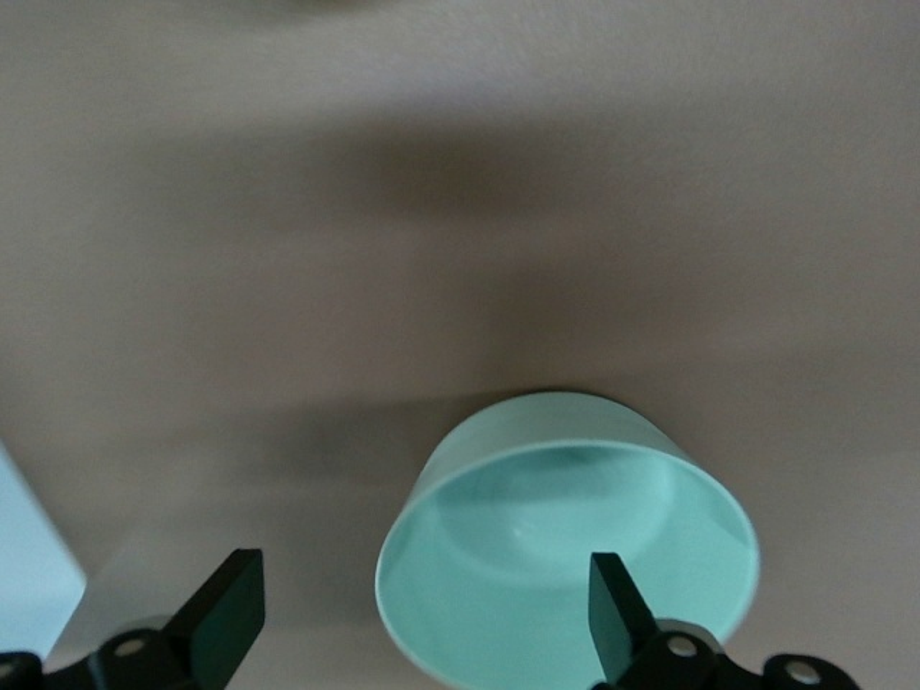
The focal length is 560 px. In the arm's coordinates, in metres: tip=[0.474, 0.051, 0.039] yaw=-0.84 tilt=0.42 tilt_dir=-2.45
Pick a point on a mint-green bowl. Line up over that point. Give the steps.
Mint-green bowl: at (548, 480)
Spot straight below the gripper: (436, 470)
Gap right in the image ≈ 0.042 m
Gap up in the image ≈ -0.016 m
Image right, in the arm's axes = (cos(yaw), sin(yaw)) = (cos(-0.84), sin(-0.84)) = (0.667, -0.745)
Image up, in the arm's axes = (-sin(yaw), cos(yaw)) = (0.745, 0.667)
Move = gap right × image right + gap up × image up = 0.042 × (0.667, -0.745) + (-0.016) × (0.745, 0.667) = (0.016, -0.042) m
Goal = tip + move = (0.474, 0.051) + (0.016, -0.042) = (0.490, 0.009) m
Distance to move = √(0.016² + (-0.042)²) = 0.045 m
Lined up before the move (within 0.02 m)? 0.045 ≥ 0.02, so no
